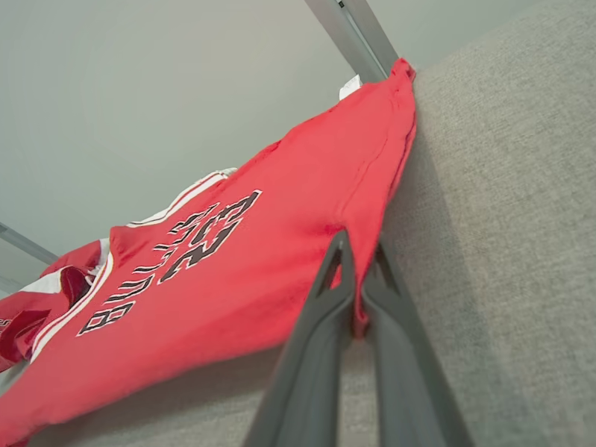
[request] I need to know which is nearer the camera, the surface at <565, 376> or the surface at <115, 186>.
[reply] Comparing the surface at <565, 376> and the surface at <115, 186>, the smaller distance from the camera belongs to the surface at <565, 376>.
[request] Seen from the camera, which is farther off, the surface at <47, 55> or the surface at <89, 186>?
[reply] Between the surface at <47, 55> and the surface at <89, 186>, the greater distance from the camera belongs to the surface at <89, 186>.
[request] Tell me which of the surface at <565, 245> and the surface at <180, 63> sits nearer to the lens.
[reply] From the camera's viewpoint, the closer of the surface at <565, 245> and the surface at <180, 63> is the surface at <565, 245>.
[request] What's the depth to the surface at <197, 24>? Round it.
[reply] The surface at <197, 24> is at a depth of 51 cm.
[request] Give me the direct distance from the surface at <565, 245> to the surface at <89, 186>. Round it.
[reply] The vector from the surface at <565, 245> to the surface at <89, 186> has a length of 85 cm.
